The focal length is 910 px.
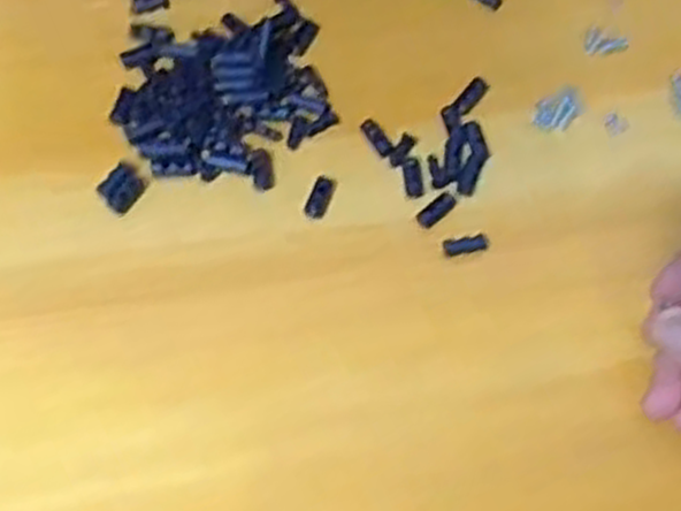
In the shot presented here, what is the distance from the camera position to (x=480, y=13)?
458mm

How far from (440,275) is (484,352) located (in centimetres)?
3.9

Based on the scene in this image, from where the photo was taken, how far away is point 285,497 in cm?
35.3

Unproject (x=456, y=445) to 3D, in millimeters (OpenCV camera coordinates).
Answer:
(47, 77, 363)

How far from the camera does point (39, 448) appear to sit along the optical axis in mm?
357

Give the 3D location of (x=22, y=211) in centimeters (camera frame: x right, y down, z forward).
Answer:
(-13.7, -1.8, 40.9)

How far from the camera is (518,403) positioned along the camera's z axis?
369mm

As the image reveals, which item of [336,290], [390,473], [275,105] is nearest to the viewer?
[390,473]

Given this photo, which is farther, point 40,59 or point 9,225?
point 40,59

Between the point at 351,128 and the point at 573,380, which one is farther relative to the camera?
the point at 351,128

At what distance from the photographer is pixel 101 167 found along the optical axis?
0.419 meters

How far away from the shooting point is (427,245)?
399 mm

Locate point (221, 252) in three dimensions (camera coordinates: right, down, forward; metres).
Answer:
(-0.050, -0.001, 0.397)

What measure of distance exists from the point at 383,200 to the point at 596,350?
11.3 centimetres

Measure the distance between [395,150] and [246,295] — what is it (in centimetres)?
9.7

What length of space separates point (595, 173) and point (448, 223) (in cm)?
7.3

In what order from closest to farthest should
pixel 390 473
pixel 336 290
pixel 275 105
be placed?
pixel 390 473
pixel 336 290
pixel 275 105

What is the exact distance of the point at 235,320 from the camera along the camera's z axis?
384 mm

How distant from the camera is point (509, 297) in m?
0.389

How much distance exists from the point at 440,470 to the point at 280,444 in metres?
0.065

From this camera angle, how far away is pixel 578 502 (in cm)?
34.7

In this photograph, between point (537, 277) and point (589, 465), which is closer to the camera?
point (589, 465)

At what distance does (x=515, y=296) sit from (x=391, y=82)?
0.121 meters
